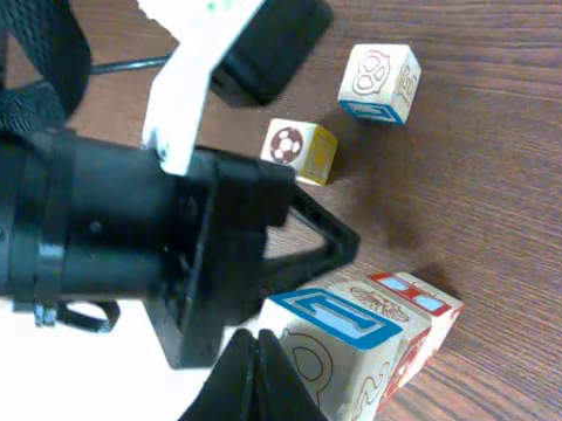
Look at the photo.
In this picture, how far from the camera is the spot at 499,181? 186 millimeters
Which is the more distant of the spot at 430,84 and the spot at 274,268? the spot at 430,84
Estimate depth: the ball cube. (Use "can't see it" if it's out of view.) 209 millimeters
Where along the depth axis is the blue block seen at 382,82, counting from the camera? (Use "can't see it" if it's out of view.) 190 millimeters
